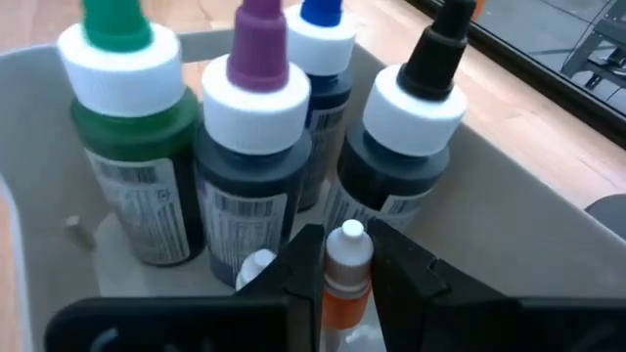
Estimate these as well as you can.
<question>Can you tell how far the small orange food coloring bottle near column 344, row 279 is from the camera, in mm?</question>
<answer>The small orange food coloring bottle near column 344, row 279 sits about 93 mm away.</answer>
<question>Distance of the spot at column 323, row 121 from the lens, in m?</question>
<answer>Looks like 0.128 m.</answer>
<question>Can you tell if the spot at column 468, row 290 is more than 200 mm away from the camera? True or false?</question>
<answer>false</answer>
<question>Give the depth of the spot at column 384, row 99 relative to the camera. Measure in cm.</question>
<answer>The spot at column 384, row 99 sits about 8.7 cm away.</answer>
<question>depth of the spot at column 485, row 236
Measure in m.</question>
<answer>The camera is 0.129 m from the spot at column 485, row 236.</answer>
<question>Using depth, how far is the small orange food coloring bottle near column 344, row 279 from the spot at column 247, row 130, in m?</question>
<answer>Approximately 0.050 m.</answer>
